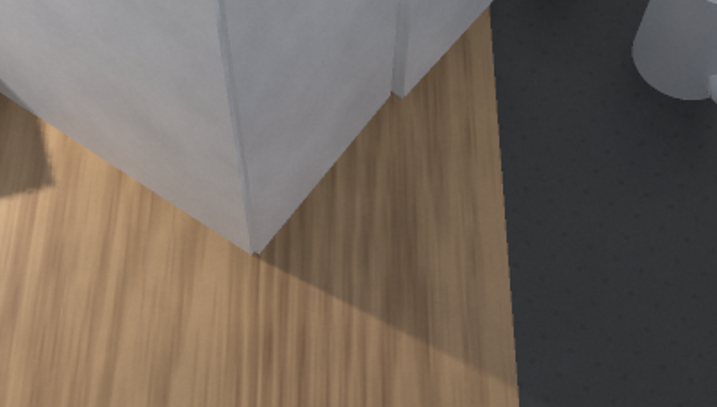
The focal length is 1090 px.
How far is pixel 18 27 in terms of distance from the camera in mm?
686

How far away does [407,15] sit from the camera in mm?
725

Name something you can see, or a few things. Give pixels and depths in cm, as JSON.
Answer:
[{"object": "mug", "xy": [701, 29], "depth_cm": 74.7}]

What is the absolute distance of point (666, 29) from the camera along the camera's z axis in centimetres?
77.1

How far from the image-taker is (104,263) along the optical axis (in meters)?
0.741

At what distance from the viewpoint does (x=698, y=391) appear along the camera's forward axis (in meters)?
0.705

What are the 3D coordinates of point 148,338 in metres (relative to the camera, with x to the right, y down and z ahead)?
(-0.137, 0.088, 0.716)

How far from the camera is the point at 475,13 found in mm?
835

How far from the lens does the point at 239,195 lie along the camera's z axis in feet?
2.218

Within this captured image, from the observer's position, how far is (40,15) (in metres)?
0.650
